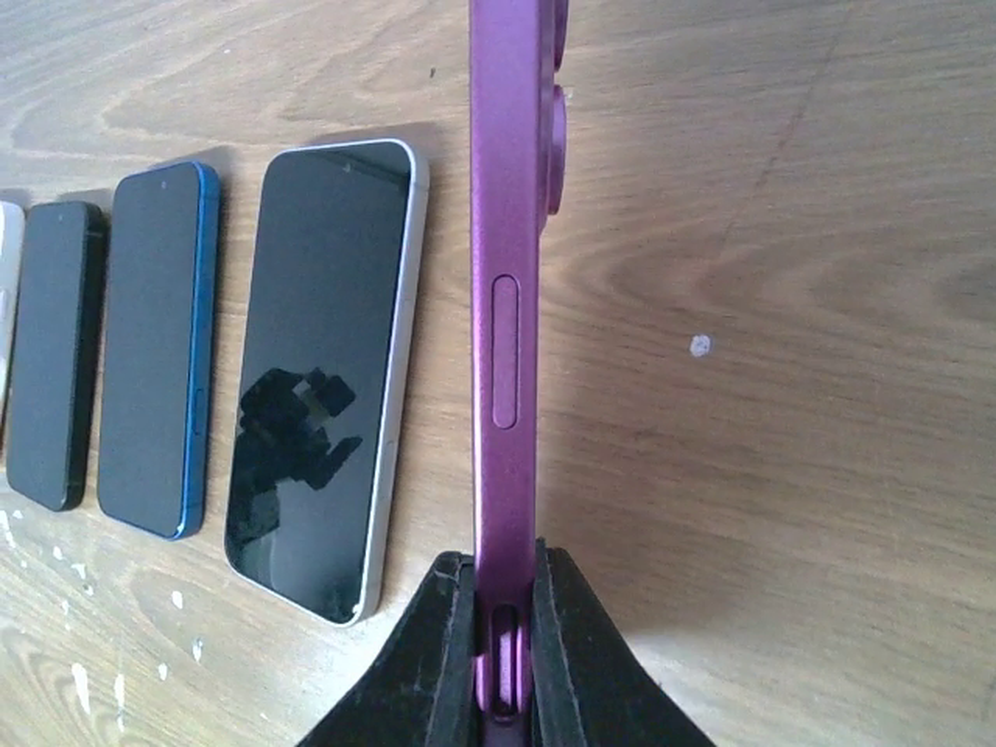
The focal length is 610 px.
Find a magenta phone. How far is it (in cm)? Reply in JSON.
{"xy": [517, 101], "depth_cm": 6.8}
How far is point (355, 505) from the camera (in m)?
0.180
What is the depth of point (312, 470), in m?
0.191
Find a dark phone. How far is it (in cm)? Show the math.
Position in the image: (56, 338)
Edge pixels: (42, 505), (68, 203)
Size in the image = sqrt((68 - 42)^2 + (505 - 203)^2) = 303 px
Actual size: about 14.5 cm
Depth = focal length * actual size / size in the image = 610 * 14.5 / 303 = 29.2 cm
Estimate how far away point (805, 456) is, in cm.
12.5
